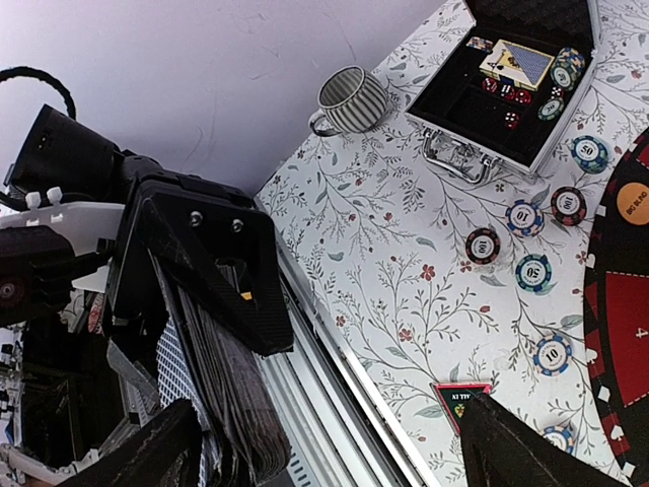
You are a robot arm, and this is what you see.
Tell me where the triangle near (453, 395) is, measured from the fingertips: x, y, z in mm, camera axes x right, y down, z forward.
(132, 108, 227)
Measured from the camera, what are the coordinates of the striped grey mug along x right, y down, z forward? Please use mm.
(37, -202, 461)
